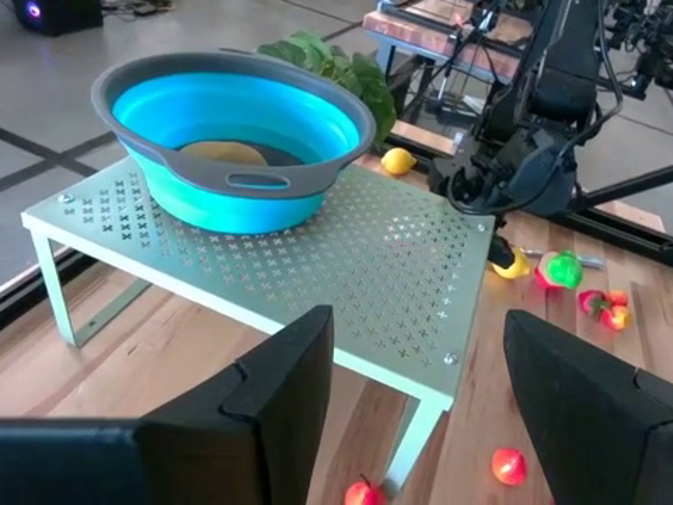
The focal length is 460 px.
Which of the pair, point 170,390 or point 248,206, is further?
point 170,390

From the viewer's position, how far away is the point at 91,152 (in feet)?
7.074

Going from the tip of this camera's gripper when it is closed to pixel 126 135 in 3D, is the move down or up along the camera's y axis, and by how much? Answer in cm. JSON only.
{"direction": "up", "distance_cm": 9.0}

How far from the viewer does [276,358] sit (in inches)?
3.11

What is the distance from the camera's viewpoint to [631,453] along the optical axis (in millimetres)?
58

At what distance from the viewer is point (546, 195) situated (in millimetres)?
432

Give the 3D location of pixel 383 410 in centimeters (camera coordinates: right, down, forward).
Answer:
(4.5, 15.0, 42.9)

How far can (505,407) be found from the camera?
45.2 cm

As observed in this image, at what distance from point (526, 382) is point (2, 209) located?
2116mm

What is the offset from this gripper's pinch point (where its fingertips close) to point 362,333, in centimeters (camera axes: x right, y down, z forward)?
(-0.3, 3.3, 18.9)

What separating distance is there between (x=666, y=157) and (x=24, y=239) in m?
3.820

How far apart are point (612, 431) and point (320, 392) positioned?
0.173ft

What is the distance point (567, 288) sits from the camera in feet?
2.011

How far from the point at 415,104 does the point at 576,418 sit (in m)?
2.672

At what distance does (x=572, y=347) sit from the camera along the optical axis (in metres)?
0.080

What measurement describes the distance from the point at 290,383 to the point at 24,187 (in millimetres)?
2209

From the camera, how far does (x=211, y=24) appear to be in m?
3.738

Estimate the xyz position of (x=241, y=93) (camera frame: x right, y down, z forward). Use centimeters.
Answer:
(-8.4, -14.3, 41.8)

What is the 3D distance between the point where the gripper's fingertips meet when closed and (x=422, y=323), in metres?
0.210

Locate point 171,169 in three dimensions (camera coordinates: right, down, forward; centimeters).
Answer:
(-9.3, -4.7, 26.6)

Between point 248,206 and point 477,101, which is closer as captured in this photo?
point 248,206

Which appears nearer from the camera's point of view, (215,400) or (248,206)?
(215,400)

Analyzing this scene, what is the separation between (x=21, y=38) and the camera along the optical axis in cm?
294.4

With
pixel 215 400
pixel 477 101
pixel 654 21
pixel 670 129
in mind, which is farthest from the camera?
pixel 670 129

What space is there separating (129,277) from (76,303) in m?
0.057

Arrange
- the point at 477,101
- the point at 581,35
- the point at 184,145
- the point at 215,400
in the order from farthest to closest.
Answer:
the point at 477,101
the point at 581,35
the point at 184,145
the point at 215,400

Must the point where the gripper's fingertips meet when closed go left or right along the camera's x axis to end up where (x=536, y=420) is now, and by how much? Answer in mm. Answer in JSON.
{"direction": "right", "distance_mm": 20}
